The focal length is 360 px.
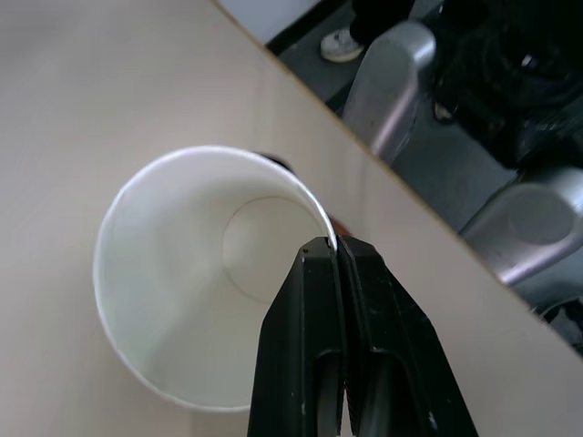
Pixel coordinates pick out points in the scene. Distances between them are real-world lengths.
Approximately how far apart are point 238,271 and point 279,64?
0.749ft

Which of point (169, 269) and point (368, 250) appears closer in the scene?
point (368, 250)

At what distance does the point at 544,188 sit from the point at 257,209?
0.354 meters

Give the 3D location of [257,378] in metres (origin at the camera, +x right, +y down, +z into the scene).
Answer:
(-0.006, 0.026, 0.059)

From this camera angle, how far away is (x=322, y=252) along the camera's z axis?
0.268ft

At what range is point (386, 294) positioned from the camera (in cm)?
6.8

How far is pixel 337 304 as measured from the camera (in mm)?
67

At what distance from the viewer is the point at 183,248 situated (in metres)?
0.140

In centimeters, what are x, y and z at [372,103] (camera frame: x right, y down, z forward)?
(10.6, -15.5, 47.6)

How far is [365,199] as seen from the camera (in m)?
0.280

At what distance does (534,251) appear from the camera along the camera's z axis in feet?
1.293

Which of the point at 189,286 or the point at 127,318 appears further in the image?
the point at 189,286

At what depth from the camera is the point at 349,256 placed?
0.080 m

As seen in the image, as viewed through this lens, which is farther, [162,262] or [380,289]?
[162,262]

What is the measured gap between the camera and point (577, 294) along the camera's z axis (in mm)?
817

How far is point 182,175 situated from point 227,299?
0.065 meters

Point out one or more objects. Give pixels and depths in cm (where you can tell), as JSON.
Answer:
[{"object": "wire cup holder", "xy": [282, 163]}, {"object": "pinched cup", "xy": [183, 272], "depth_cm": 14.0}]

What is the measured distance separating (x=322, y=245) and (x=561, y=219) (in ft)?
1.257
